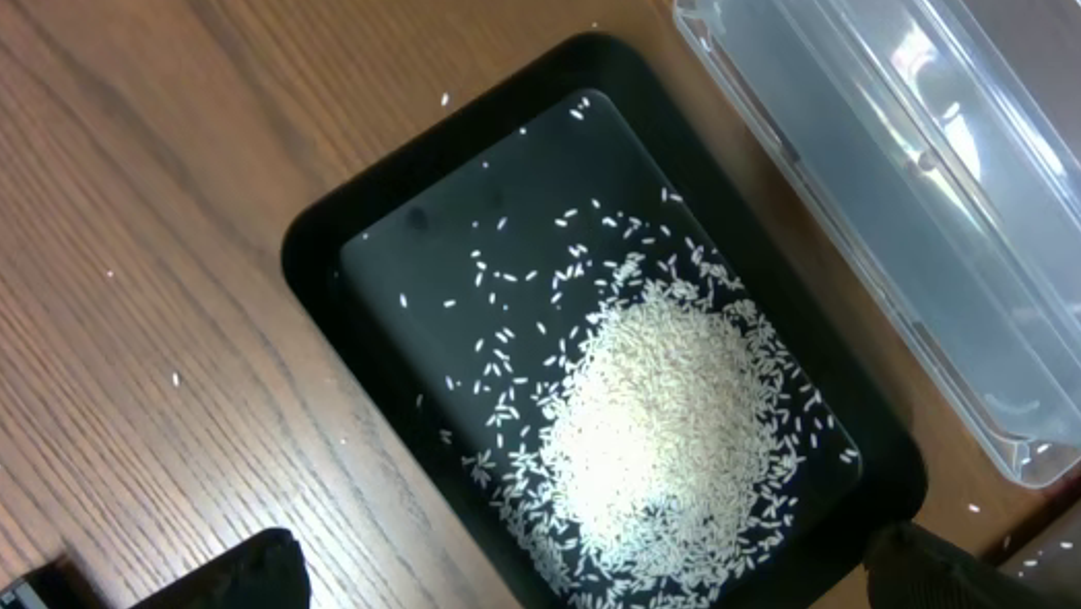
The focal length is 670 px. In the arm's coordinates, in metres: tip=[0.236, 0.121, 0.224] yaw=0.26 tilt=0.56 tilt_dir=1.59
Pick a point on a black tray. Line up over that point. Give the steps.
Black tray: pixel (392, 232)
Going straight down, the gripper lands at: (510, 434)
Gap right in the picture ≈ -0.058 m
Gap up in the picture ≈ 0.096 m
Picture right, in the arm's axes = (cos(yaw), sin(yaw)) = (cos(0.26), sin(0.26)) = (0.966, 0.257)
Picture up, in the arm's axes = (-sin(yaw), cos(yaw)) = (-0.257, 0.966)
Move = gap right · picture right + gap up · picture up = -0.058 · (0.966, 0.257) + 0.096 · (-0.257, 0.966) = (-0.081, 0.078) m
Goal = tip + move = (0.236, 0.121) + (-0.081, 0.078) = (0.155, 0.199) m
Distance to move = √((-0.081)² + 0.078²) = 0.112 m
Lined up before moving (within 0.02 m)? 0.112 ≥ 0.02, so no
